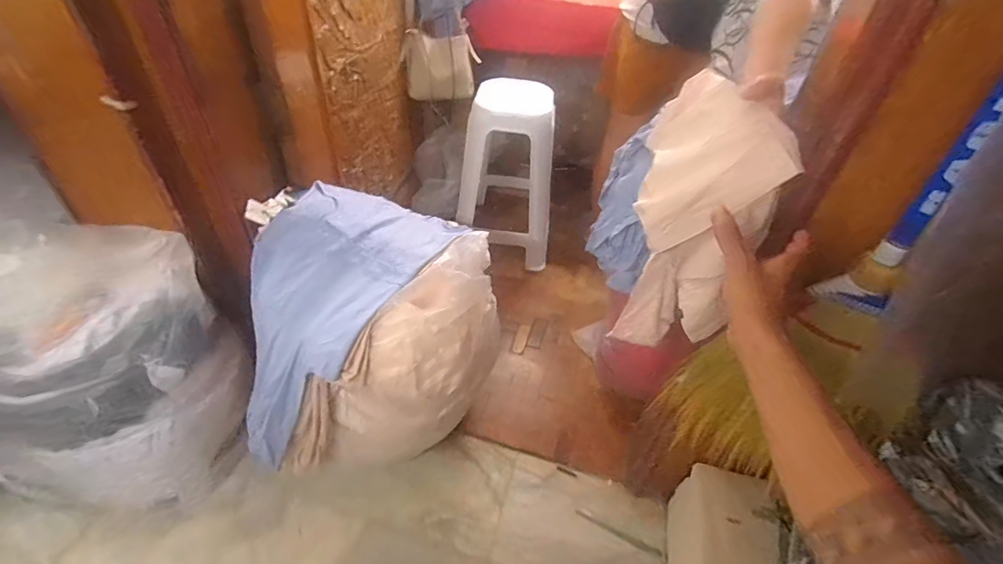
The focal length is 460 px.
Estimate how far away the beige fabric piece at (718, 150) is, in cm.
59.8
